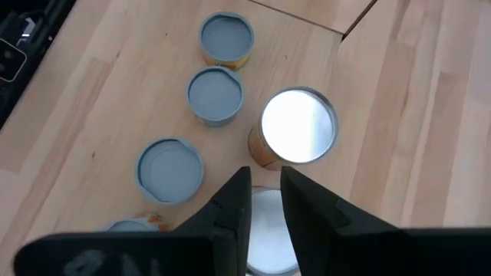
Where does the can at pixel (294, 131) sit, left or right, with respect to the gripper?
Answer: right
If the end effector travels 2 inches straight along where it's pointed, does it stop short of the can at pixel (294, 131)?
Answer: yep
